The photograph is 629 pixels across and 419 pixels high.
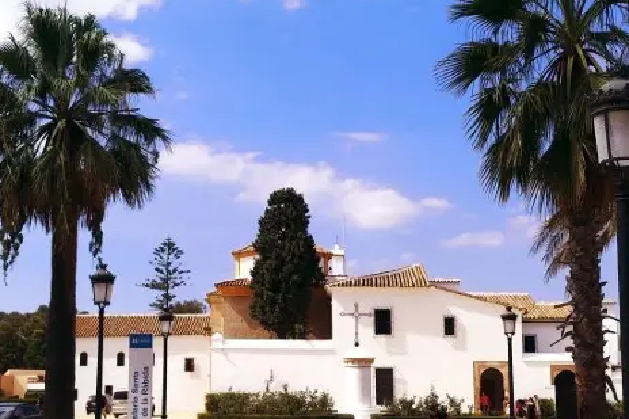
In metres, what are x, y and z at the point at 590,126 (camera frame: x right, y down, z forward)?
(3.63, -1.08, 11.99)

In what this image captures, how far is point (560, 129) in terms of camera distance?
12455mm

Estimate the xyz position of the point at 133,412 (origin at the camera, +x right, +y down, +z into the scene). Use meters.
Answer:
(-4.12, 4.63, 20.20)

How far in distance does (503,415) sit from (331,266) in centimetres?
2929

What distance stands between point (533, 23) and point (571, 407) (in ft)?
121

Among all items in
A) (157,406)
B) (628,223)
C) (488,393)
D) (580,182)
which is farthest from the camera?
(157,406)

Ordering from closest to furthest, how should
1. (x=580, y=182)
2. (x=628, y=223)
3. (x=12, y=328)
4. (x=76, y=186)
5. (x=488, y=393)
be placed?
(x=628, y=223)
(x=580, y=182)
(x=76, y=186)
(x=488, y=393)
(x=12, y=328)

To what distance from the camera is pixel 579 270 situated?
41.3ft

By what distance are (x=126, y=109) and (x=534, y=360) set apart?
31.3 meters

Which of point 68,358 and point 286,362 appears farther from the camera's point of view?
point 286,362

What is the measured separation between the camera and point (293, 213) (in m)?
53.6

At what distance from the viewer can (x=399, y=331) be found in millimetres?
46939

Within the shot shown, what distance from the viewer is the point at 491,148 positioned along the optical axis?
13.1m

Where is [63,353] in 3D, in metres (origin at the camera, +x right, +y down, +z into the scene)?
(-5.75, 3.29, 20.37)

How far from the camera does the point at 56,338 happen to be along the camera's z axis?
2041 centimetres

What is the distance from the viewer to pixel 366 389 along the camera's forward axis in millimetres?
44021

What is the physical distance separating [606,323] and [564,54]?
43018mm

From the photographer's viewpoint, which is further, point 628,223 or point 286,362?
point 286,362

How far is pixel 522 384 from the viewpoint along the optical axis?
45.7m

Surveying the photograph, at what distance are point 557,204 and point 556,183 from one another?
0.30 metres

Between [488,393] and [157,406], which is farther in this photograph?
[157,406]

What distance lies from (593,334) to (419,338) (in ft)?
114

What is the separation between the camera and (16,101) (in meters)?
19.9
